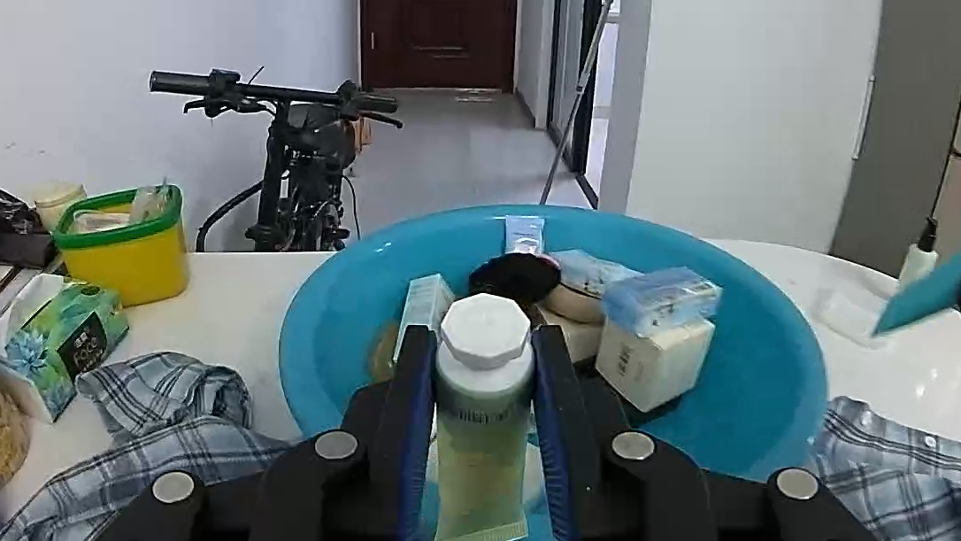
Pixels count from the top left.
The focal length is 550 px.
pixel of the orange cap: Not in the image.
yellow tub position in the image: (x=130, y=245)
white cap (x, y): (x=485, y=328)
tissue pack pixel: (x=59, y=338)
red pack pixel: Not in the image.
